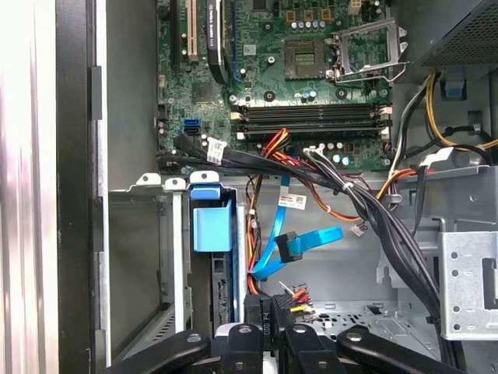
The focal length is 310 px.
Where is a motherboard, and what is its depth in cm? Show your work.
Location: (247, 66)
Edge pixels: (158, 85), (389, 85)
Size in pixels = 389 − 158 = 231 px
Physical size ≈ 24.2 cm
Distance from the camera = focal length × physical size ÷ size in pixels = 310 × 24.2 ÷ 231 = 32.5 cm
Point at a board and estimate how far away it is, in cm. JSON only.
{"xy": [263, 37], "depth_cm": 32.8}
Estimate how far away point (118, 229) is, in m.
0.24
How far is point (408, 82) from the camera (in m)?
0.32
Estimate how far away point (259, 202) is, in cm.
33.5
